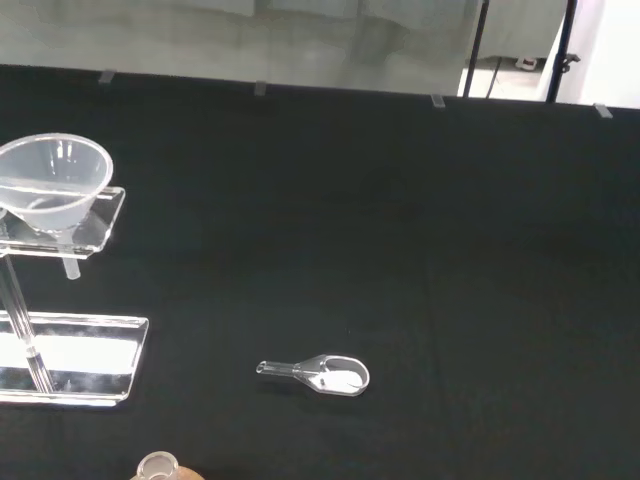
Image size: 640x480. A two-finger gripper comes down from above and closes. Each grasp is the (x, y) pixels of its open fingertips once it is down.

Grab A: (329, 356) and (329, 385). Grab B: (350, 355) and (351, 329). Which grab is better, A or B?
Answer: A

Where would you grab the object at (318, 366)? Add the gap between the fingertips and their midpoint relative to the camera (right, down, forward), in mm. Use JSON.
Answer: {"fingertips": [[328, 391], [339, 351]], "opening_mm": 48, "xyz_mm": [11, 125, 586]}

